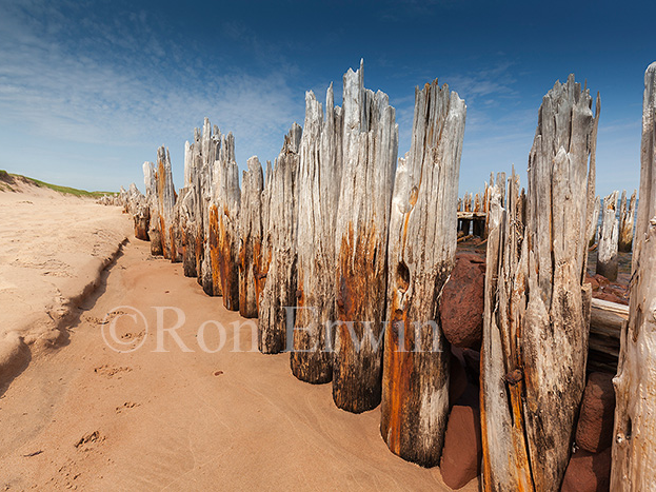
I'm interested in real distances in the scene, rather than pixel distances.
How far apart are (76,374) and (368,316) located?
3075mm

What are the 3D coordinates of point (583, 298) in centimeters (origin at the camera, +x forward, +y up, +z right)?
(171, -28, 135)

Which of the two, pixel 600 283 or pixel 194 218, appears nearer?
pixel 600 283

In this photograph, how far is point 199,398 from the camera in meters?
3.12

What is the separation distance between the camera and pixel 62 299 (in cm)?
431

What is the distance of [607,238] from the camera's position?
9.43 metres

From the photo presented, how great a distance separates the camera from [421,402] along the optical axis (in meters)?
2.32

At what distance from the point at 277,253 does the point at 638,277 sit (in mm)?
3129

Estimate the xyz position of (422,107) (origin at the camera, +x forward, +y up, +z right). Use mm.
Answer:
(2235, 953, 653)

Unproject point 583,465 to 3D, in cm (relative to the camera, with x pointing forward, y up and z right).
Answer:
(168, -113, 133)

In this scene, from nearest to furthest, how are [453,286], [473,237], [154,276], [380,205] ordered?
1. [453,286]
2. [380,205]
3. [154,276]
4. [473,237]

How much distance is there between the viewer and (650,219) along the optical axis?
55.3 inches

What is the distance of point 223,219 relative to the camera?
5403 millimetres

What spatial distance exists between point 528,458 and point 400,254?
139 cm

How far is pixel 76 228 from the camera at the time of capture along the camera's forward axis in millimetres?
8215

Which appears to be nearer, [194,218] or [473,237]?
[194,218]

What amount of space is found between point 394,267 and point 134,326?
395cm

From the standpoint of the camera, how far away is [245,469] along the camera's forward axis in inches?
93.1

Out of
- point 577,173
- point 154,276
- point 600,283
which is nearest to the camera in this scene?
point 577,173

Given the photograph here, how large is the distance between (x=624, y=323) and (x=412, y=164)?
58.1 inches

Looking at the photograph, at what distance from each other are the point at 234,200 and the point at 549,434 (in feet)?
15.9

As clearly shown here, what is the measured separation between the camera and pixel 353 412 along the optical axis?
9.50ft
